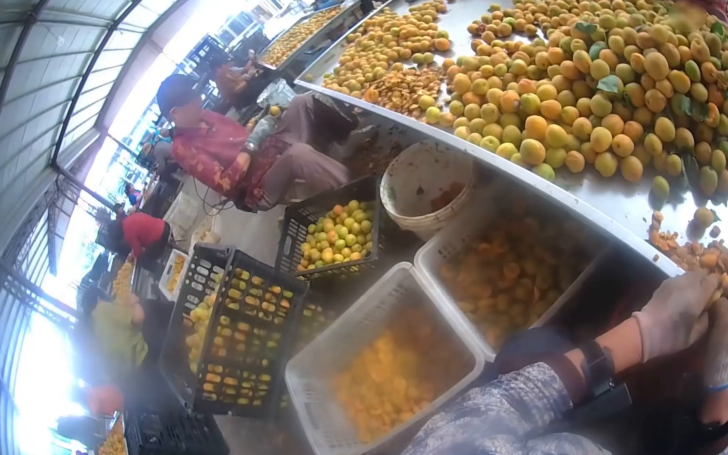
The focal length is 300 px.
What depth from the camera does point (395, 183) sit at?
909 millimetres

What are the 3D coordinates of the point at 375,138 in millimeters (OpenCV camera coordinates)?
(61, -468, 1523)

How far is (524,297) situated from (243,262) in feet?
2.37

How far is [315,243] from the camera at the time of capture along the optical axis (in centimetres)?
117.7

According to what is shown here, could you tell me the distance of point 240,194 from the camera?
1183mm

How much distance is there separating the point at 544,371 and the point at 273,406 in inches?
32.03

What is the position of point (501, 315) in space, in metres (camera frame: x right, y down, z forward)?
(0.336, 0.218, 0.654)

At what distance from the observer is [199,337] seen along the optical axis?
0.82 meters

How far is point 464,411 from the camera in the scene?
9.63 inches

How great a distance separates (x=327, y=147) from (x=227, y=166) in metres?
0.80

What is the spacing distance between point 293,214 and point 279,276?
0.42 meters

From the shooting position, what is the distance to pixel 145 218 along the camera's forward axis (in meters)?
2.09

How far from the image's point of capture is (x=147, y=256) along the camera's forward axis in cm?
228.3

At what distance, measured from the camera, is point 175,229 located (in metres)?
2.77

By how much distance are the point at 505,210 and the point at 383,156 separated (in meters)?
0.79

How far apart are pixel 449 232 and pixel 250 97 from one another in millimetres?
2470

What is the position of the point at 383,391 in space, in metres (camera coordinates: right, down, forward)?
(0.053, 0.499, 0.804)

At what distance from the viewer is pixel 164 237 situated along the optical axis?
221.9 centimetres
